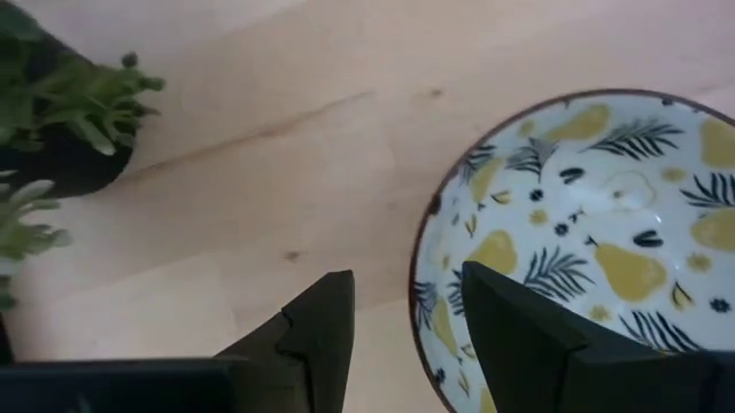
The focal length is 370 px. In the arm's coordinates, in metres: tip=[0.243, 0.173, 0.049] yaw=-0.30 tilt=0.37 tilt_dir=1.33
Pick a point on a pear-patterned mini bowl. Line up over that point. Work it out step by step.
Pear-patterned mini bowl: pixel (582, 201)
Spot straight below the gripper: (395, 252)
Offset right in the picture ≈ 0.079 m
Offset up in the picture ≈ 0.023 m
Picture right, in the arm's axes = (cos(yaw), sin(yaw)) = (cos(-0.30), sin(-0.30)) = (0.955, -0.296)
Picture up, in the arm's axes = (-sin(yaw), cos(yaw)) = (0.296, 0.955)
Move = offset right * picture right + offset up * picture up = 0.079 * (0.955, -0.296) + 0.023 * (0.296, 0.955) = (0.082, -0.001) m
New position = tip + move = (0.243, 0.173) + (0.082, -0.001) = (0.325, 0.172) m
Length of the move = sqrt(0.082^2 + (-0.001)^2) = 0.082 m
Lined up to begin with (within 0.02 m)? 0.082 >= 0.02, so no
